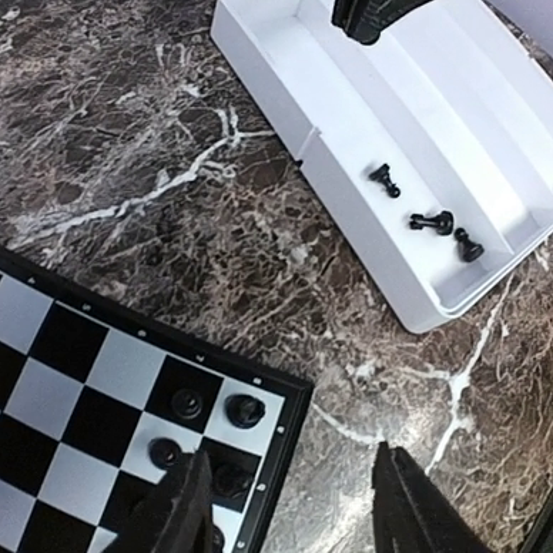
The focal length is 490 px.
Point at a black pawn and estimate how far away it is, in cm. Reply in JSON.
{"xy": [244, 409], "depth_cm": 22.8}
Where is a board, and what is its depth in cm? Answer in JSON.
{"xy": [0, 428], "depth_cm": 19.3}
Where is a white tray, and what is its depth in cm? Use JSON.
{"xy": [446, 103], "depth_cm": 39.2}
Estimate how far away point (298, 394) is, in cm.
24.3
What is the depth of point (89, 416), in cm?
20.9
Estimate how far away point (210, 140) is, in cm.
31.8
